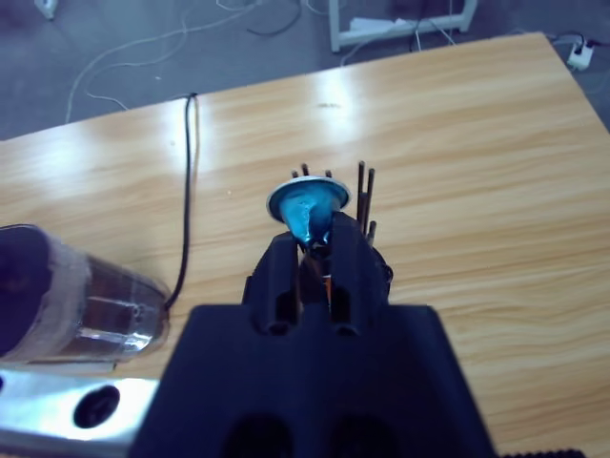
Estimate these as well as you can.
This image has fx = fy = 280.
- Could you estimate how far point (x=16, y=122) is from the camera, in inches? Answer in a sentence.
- The depth of point (x=16, y=122) is 65.4 in.
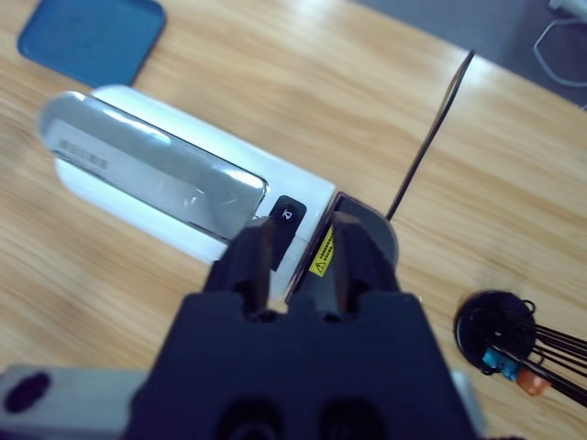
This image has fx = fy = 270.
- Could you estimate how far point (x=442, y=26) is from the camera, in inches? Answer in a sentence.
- The depth of point (x=442, y=26) is 46.0 in.
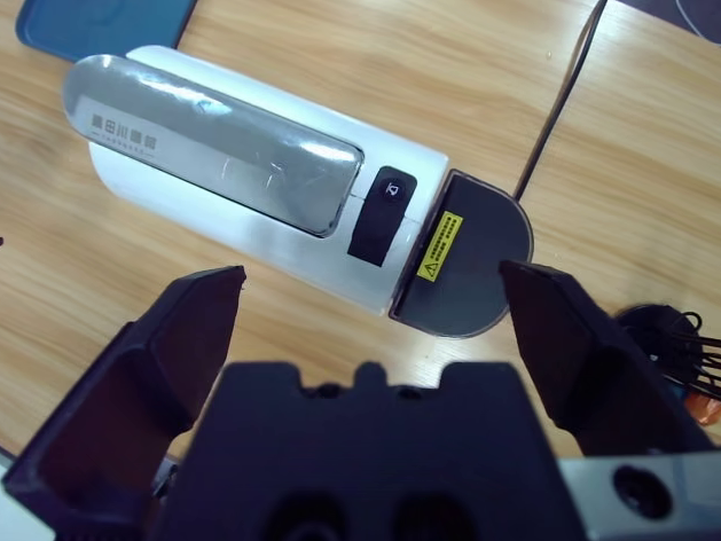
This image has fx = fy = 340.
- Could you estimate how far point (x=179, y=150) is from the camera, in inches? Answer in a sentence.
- The depth of point (x=179, y=150) is 7.2 in.
